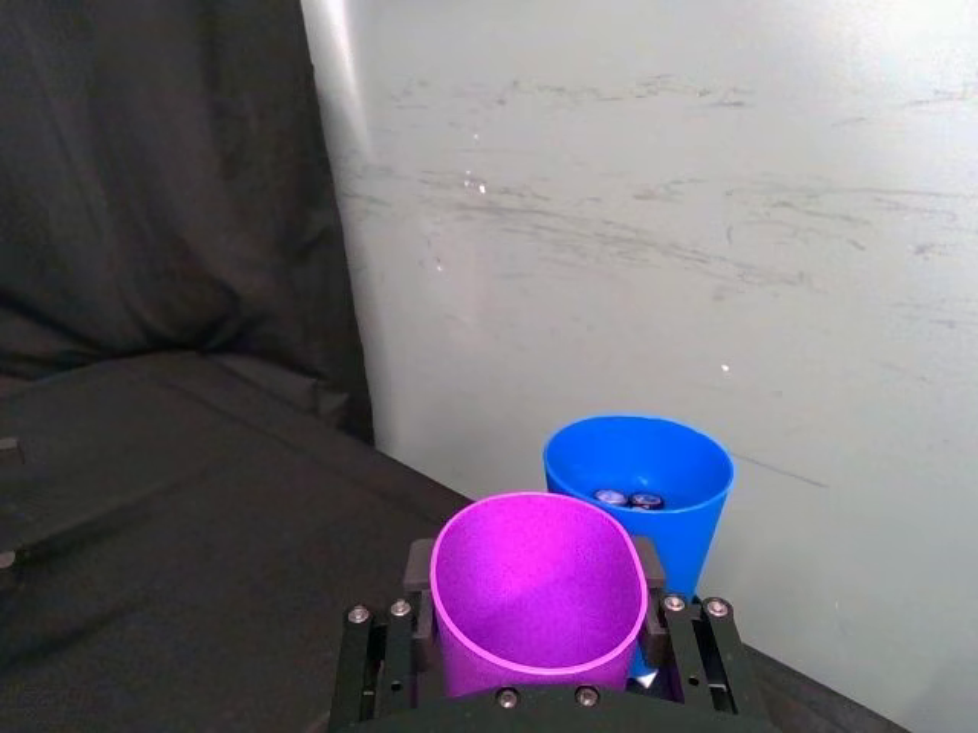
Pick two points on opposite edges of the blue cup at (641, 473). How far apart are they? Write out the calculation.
Actual size ≈ 6.3 cm
Edge pixels: (579, 421), (712, 533)
Size in the image = √((712 − 579)² + (533 − 421)²) = 174 px
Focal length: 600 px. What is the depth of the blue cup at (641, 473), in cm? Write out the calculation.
Depth = focal length × actual size ÷ size in the image = 600 × 6.3 ÷ 174 = 21.7 cm
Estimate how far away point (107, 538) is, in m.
0.44
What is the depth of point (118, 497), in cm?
48.3
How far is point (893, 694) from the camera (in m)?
0.58
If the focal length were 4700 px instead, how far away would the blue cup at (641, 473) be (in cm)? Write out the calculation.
Depth = focal length × actual size ÷ size in the image = 4700 × 6.3 ÷ 174 = 170.2 cm
